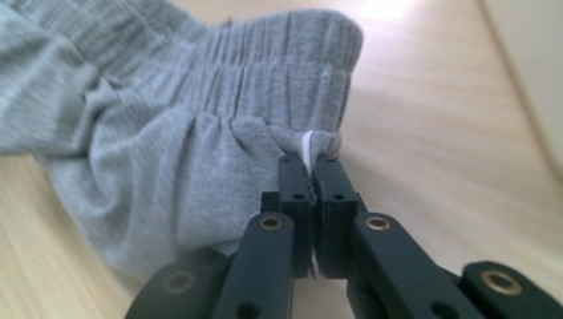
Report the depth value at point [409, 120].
0.181 m
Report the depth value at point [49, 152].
0.164 m
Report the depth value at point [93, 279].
0.156 m
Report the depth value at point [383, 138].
0.176 m
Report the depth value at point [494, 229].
0.132 m
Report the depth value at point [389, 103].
0.194 m
